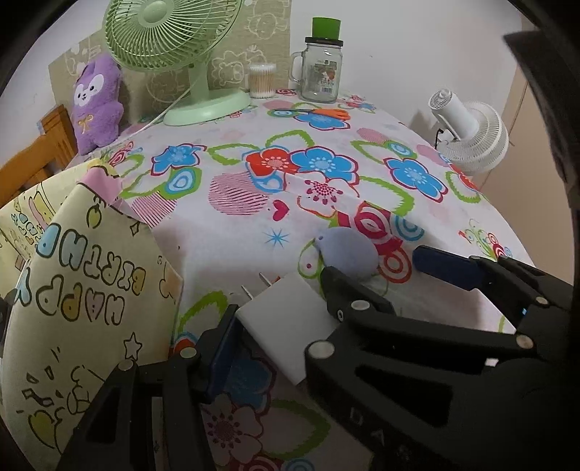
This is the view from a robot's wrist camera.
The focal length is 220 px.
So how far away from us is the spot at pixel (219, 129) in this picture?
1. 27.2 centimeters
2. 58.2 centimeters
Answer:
1
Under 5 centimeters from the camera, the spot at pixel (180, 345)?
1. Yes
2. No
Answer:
2
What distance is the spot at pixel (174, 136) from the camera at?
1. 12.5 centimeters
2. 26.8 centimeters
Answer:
2
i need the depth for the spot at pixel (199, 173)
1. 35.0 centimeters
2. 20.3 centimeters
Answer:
2
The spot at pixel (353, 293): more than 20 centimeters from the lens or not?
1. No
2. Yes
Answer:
1
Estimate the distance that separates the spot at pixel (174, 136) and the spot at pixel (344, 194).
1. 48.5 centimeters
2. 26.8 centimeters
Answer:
2
